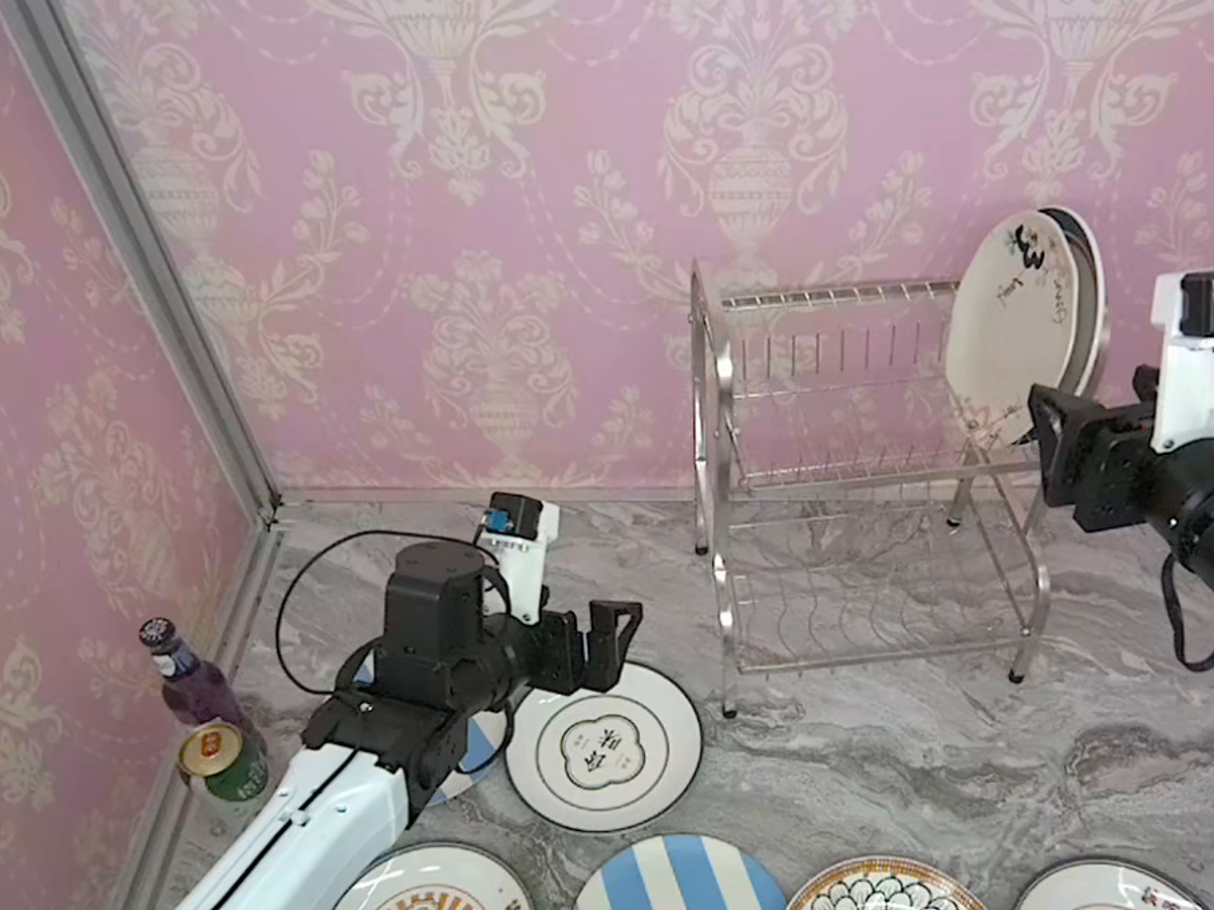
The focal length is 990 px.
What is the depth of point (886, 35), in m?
0.85
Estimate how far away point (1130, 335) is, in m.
1.09
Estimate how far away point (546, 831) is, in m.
0.95
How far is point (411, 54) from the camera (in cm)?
87.1
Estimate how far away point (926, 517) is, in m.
1.22
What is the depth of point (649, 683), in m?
1.03
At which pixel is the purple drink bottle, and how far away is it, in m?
(194, 689), 0.895 m
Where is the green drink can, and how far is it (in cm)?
(230, 763), 88.1 cm
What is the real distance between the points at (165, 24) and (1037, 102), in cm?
76.7
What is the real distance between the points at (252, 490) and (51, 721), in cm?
43.4
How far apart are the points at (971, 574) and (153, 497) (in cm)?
88.9
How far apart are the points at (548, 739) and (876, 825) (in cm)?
33.8
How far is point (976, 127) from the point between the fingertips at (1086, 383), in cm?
41.1
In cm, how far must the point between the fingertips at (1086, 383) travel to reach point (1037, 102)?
41.6
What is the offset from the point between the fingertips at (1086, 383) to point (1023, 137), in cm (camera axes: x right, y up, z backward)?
6.0, 29.0, -29.6
